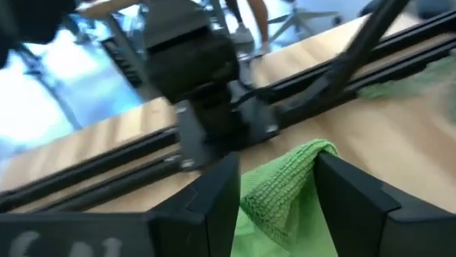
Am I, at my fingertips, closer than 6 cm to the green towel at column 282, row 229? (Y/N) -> Y
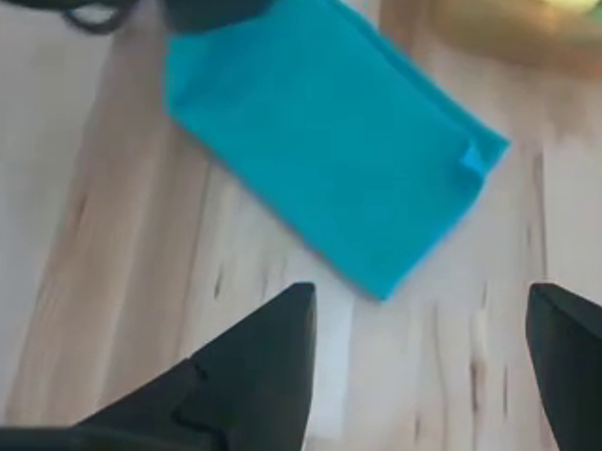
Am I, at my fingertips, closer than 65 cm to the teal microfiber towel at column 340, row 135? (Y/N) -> Y
